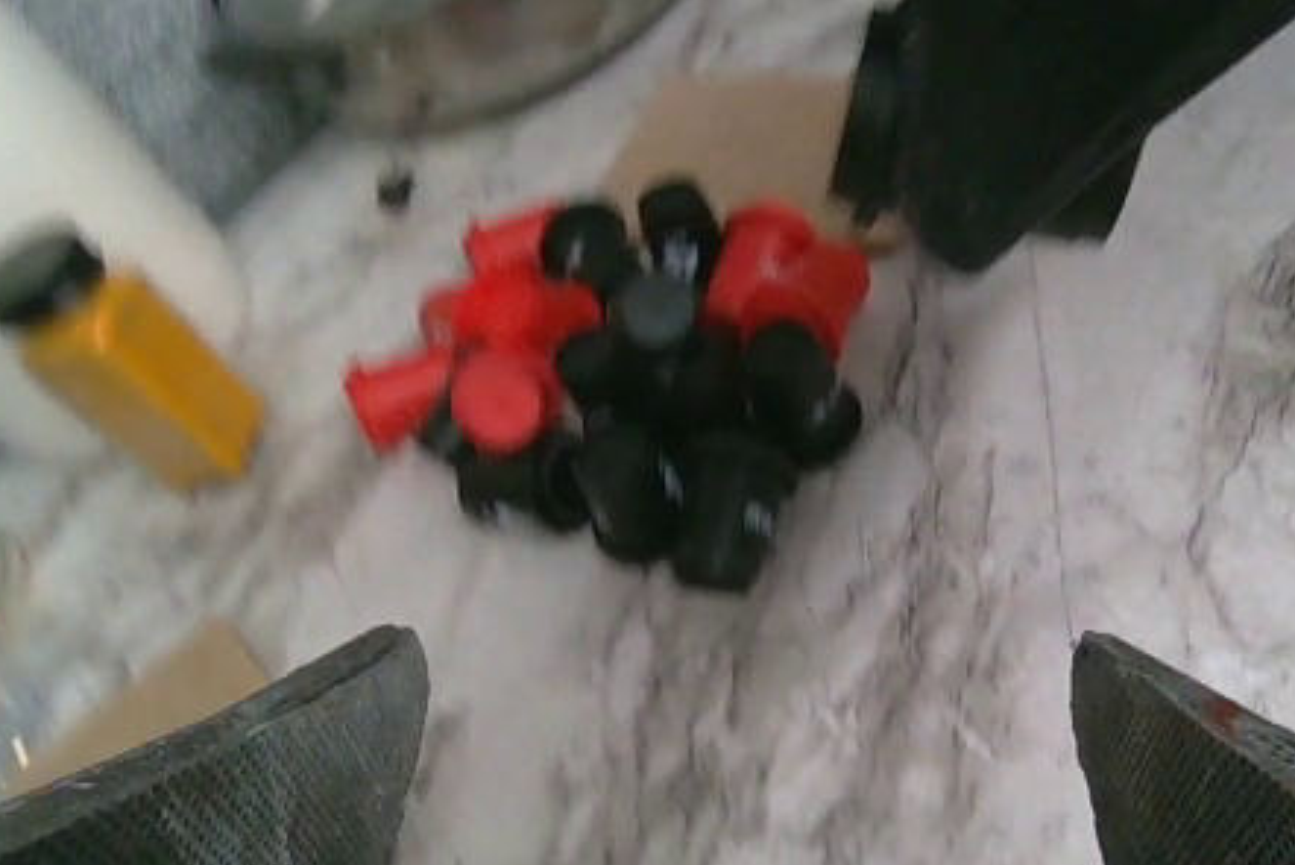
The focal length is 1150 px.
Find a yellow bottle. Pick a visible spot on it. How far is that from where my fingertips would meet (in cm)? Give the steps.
Where the fingertips would meet: pixel (706, 656), depth ≈ 15.0 cm
Yellow bottle: pixel (106, 344), depth ≈ 40.0 cm
Forward = object depth - fingertip depth = 40.0 - 15.0 = 25.0 cm
Right of the fingertips ≈ -22.2 cm
Down from the fingertips ≈ -7.9 cm
Straight-line distance = √(forward² + right² + down²) = √(25.0² + (-22.2)² + (-7.9)²) = 34.4 cm
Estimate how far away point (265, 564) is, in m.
0.425
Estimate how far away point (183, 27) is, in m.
0.610
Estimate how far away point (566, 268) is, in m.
0.429
